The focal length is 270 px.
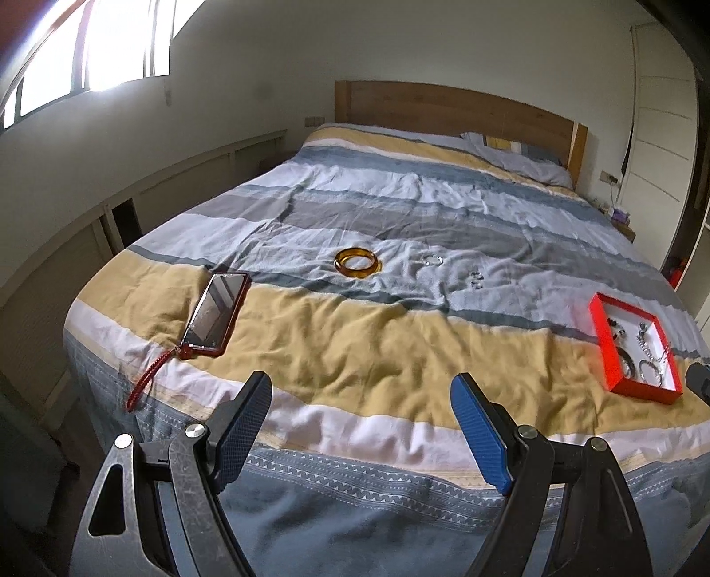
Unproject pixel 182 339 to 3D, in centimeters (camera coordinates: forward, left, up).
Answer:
(33.3, 25.9, -5.3)

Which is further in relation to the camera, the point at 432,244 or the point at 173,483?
the point at 432,244

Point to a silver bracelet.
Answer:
(431, 260)

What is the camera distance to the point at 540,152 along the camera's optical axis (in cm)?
132.9

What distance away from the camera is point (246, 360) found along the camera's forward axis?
308mm

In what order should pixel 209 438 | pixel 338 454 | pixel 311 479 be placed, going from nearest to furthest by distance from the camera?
pixel 209 438 < pixel 311 479 < pixel 338 454

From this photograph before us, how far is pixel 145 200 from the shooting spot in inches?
36.11

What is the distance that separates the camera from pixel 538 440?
64mm

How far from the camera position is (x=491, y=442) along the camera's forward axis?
0.236 ft

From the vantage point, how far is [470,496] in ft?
0.595

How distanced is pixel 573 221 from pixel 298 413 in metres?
1.090

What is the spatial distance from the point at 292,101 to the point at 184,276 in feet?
6.471

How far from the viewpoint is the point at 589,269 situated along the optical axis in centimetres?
50.2

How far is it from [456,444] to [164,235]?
72.9 centimetres

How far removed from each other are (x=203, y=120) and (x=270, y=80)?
2.443 ft

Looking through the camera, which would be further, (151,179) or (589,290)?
(151,179)

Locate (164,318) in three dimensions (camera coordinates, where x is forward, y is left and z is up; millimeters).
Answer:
(347, 307, -25)

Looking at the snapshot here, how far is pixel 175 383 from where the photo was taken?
0.872 ft

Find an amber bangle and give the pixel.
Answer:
(358, 263)

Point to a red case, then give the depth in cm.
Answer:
(217, 309), 37.6 cm
